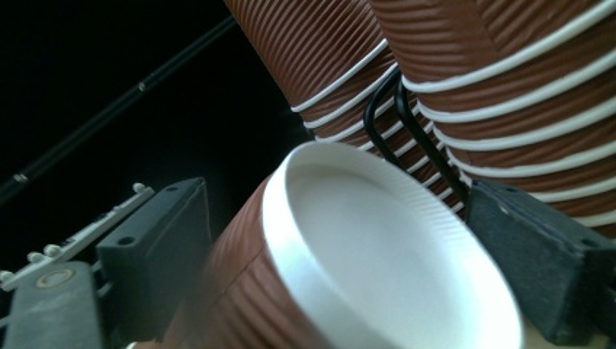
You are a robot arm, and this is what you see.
how far is it the spot at column 503, row 42 to the spot at column 507, row 87
(in millimetres) Number only.
=> 14
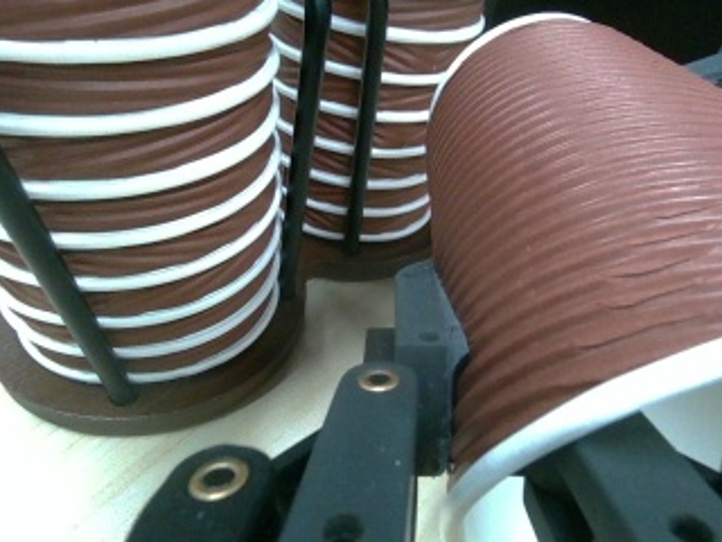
how far is it the spot at column 289, row 337 to the spot at column 80, row 93
(in millimetres) Number only.
=> 108
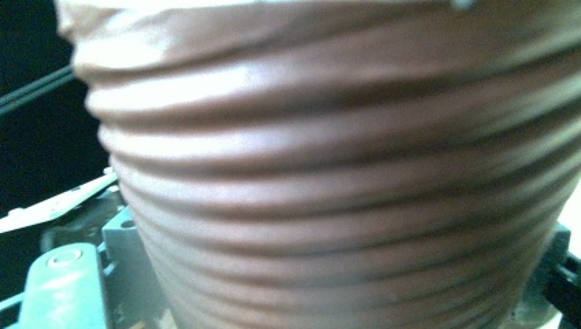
how far is it the spot at column 133, row 244 to the spot at column 18, row 88
(in millimetres) Number only.
=> 1315
